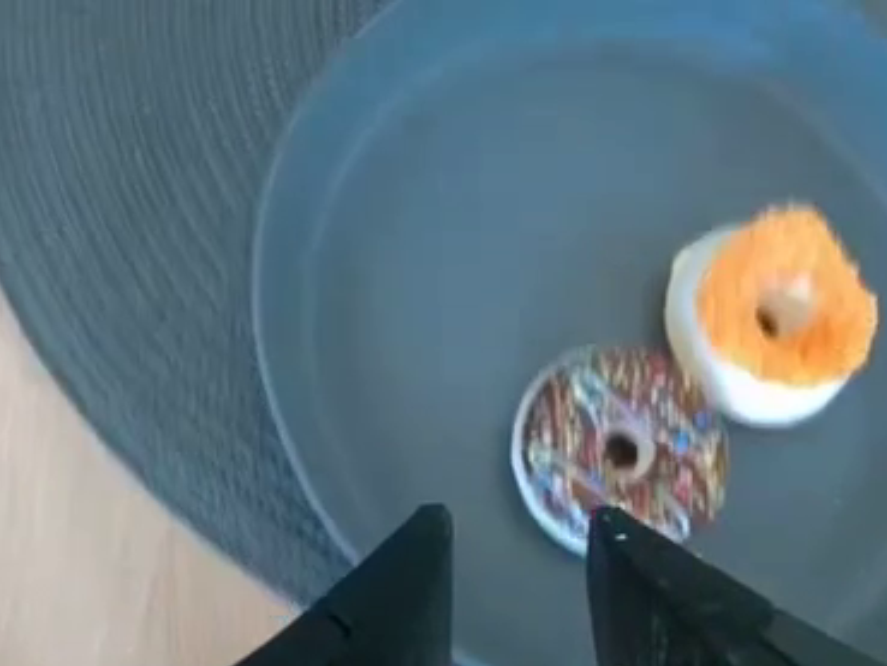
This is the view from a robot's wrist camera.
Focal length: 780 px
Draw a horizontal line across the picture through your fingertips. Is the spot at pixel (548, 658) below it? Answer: yes
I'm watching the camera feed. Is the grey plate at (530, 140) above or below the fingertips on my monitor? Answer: above
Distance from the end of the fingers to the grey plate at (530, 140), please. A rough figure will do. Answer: 5 inches
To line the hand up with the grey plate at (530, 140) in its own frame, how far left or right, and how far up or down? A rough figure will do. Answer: right 1 inch and up 2 inches
